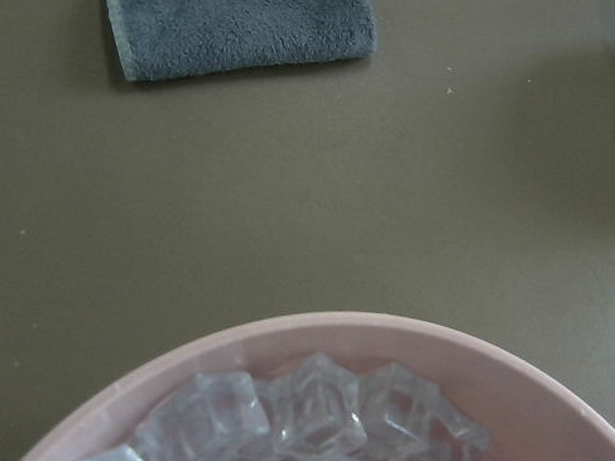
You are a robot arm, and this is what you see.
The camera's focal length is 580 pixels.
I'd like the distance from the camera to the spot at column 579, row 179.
29.3 cm

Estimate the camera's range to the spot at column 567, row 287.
27.3 cm

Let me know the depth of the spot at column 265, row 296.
25.2 cm

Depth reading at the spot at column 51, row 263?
24.4 cm

